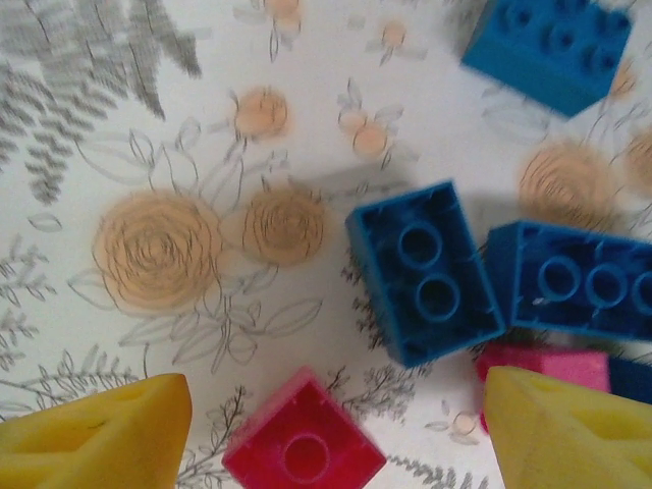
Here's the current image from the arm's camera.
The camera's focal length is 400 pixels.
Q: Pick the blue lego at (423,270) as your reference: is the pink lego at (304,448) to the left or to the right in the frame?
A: left
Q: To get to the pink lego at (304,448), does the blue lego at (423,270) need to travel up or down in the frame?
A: down
